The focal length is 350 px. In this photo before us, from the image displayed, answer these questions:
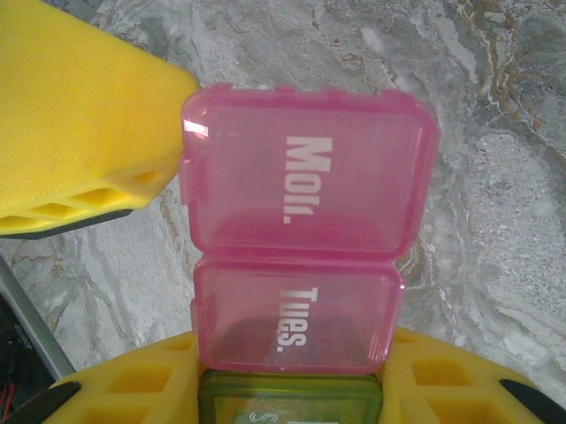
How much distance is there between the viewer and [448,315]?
0.789ft

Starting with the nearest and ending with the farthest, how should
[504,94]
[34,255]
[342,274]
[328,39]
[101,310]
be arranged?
1. [342,274]
2. [504,94]
3. [328,39]
4. [101,310]
5. [34,255]

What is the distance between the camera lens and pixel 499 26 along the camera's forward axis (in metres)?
0.27

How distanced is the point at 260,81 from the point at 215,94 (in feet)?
1.08

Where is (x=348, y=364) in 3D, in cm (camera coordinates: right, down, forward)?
(1.3, 3.0, 6.9)

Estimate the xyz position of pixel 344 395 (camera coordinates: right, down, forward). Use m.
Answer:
(0.012, 0.037, 0.069)

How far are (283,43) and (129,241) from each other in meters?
0.27

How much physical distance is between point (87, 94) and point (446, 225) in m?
0.25

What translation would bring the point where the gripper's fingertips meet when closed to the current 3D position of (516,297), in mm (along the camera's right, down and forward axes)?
(153, 21, 133)

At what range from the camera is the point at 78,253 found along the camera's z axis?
0.41 meters

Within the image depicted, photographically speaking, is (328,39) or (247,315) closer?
(247,315)

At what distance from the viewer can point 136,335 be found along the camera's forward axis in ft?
1.15

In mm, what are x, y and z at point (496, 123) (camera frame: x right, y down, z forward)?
(158, -67, 255)

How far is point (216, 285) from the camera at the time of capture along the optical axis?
0.206 ft

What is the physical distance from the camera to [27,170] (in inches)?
2.49

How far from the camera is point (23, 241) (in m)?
0.46

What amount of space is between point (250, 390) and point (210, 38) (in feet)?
1.38

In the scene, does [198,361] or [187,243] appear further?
[187,243]

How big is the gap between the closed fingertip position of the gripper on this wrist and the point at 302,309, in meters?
0.03

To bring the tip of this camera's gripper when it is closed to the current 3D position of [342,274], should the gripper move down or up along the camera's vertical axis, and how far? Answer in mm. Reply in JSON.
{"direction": "up", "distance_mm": 24}

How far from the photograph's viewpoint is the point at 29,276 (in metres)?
0.44

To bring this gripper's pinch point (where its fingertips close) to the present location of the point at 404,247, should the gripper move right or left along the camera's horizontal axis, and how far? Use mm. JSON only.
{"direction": "right", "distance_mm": 20}

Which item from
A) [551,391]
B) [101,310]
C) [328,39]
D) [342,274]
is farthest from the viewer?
[101,310]

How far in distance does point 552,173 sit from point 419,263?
0.352 ft

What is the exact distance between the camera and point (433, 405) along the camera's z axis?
2.24 inches

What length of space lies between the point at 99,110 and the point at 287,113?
1.55 inches

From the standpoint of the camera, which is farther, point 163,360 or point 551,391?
point 551,391
